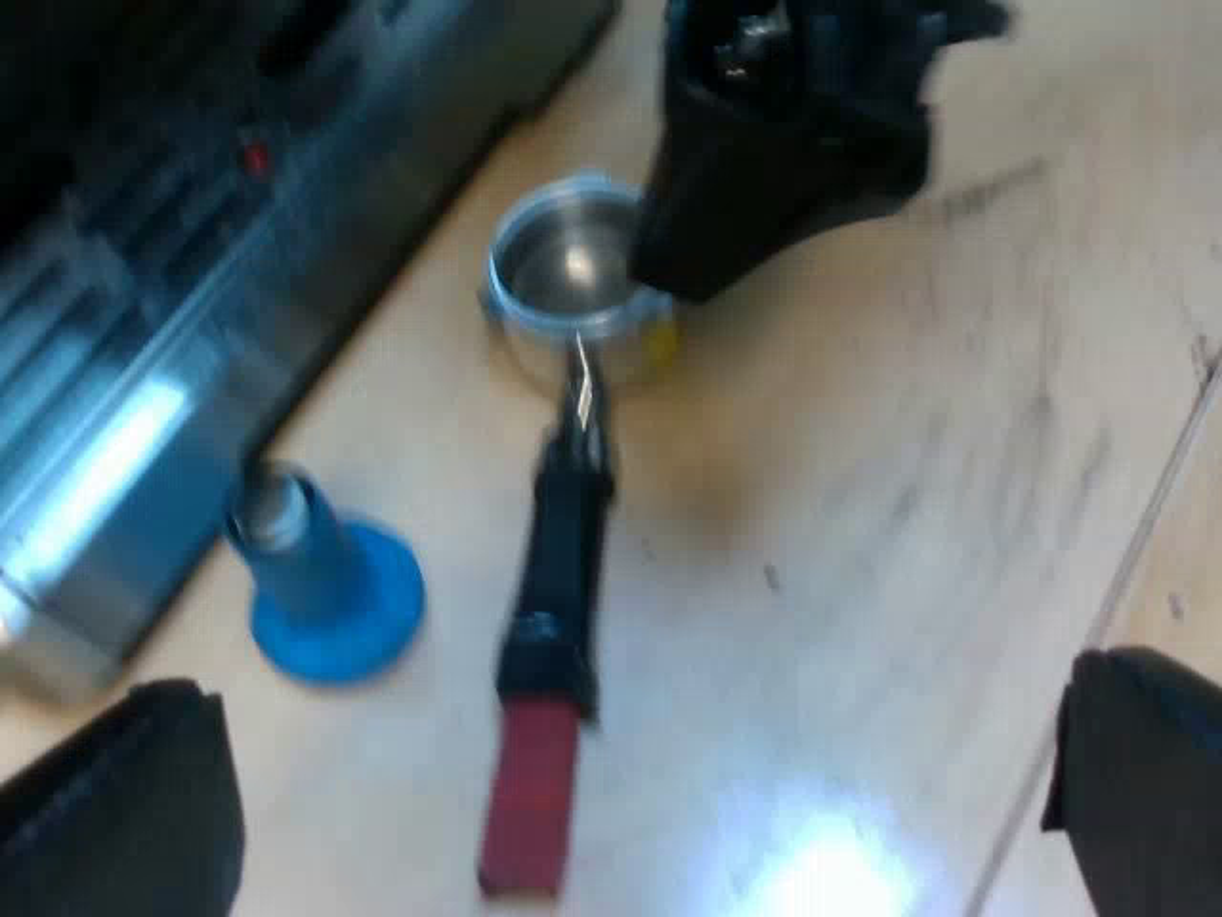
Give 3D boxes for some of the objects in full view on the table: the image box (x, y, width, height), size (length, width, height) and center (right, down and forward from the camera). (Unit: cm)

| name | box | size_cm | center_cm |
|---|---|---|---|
| blue coffee tamper | [225, 464, 199, 220] | [4.7, 3.8, 6.9] | [-7.7, 3.4, 31.8] |

